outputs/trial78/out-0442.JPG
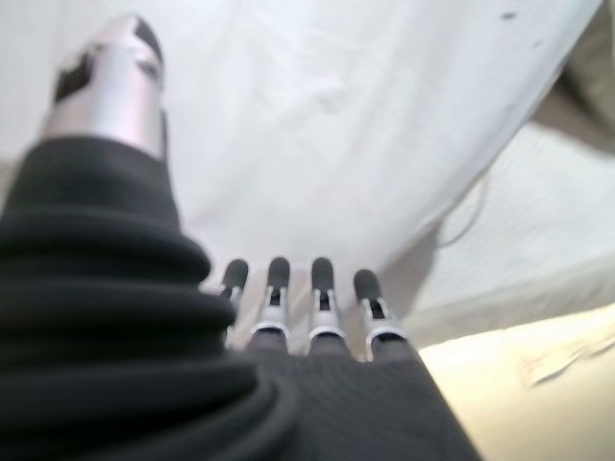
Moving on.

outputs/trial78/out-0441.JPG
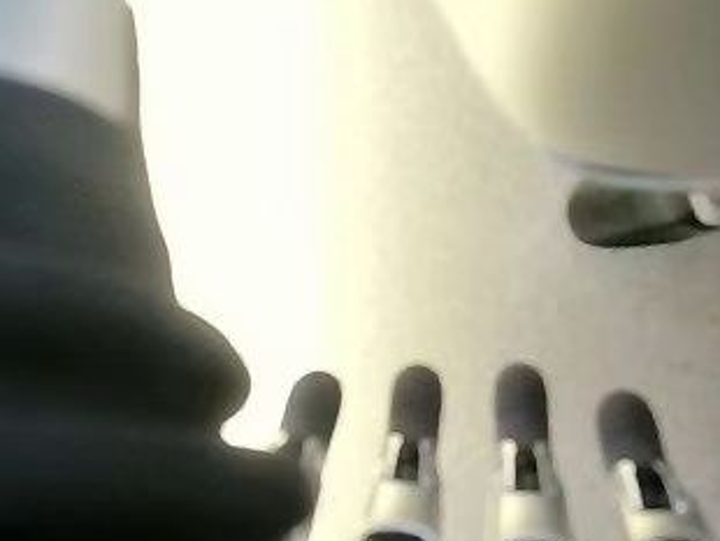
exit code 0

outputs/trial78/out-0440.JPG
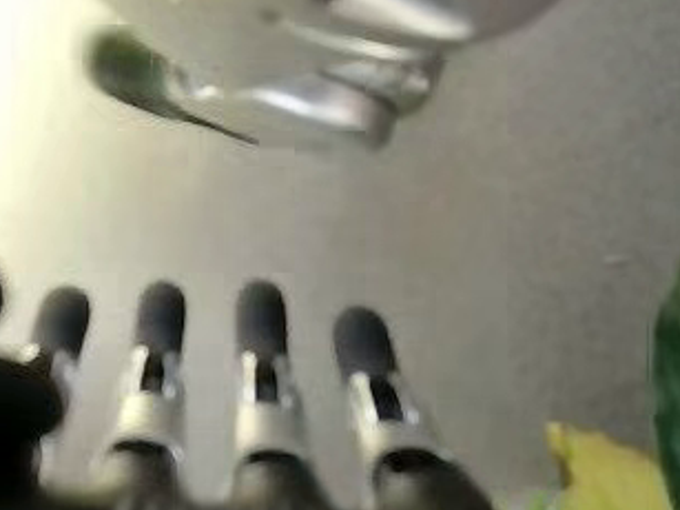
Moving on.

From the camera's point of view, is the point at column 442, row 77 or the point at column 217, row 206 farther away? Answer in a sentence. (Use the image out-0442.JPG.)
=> It would be the point at column 442, row 77.
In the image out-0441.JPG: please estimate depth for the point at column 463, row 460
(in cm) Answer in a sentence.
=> I'd say 63 cm.
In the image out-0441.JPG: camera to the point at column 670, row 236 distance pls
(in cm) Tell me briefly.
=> Approximately 59 cm.
